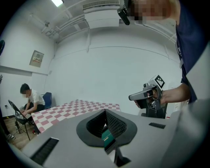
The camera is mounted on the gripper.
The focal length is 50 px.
**The surface at (114, 78) is how far from the camera, in cm?**
102 centimetres

**Farther one, the surface at (133, 102) or the surface at (70, 117)?**
the surface at (133, 102)

**What's the length of the vector from the surface at (114, 78) to the surface at (94, 45), in cm?**
106 centimetres

**what depth is the surface at (71, 67) at
Give it in cm.**
121 centimetres

**The surface at (94, 45) is how far from the camera, in cm?**
113 centimetres

